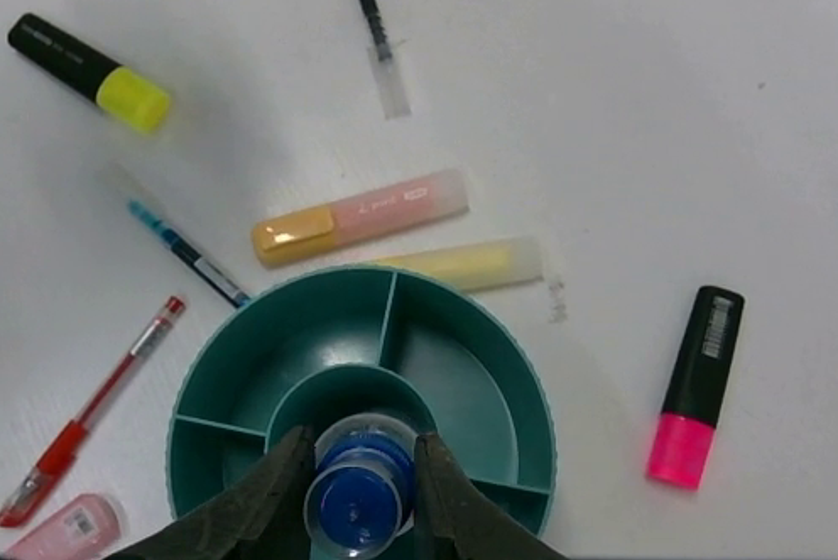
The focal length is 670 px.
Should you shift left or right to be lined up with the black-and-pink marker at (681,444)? The answer is right.
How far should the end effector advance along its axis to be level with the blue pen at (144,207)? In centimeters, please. The blue pen at (144,207): 21.9 cm.
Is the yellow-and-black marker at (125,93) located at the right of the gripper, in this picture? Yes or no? No
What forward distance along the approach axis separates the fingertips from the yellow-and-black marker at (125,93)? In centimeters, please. Looks like 26.8 cm.
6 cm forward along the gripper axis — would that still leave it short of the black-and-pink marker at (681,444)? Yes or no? Yes
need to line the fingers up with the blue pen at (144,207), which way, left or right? I'd say left.
